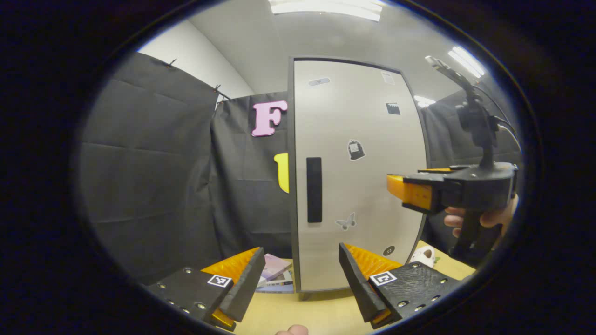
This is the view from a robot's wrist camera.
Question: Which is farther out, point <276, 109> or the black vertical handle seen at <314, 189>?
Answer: point <276, 109>

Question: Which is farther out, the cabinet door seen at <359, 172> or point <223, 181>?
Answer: point <223, 181>

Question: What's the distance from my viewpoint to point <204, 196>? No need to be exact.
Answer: ~88 cm

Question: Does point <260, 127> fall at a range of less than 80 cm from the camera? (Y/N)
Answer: N

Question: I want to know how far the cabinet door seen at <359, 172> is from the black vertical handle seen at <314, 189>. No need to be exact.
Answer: ~12 cm

